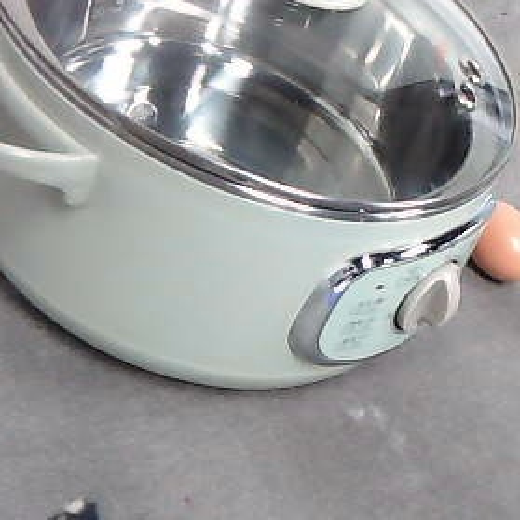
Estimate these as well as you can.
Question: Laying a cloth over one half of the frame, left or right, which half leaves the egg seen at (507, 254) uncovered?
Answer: left

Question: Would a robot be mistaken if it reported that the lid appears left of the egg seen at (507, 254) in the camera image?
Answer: no

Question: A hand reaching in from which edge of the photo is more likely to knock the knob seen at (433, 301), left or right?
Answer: right

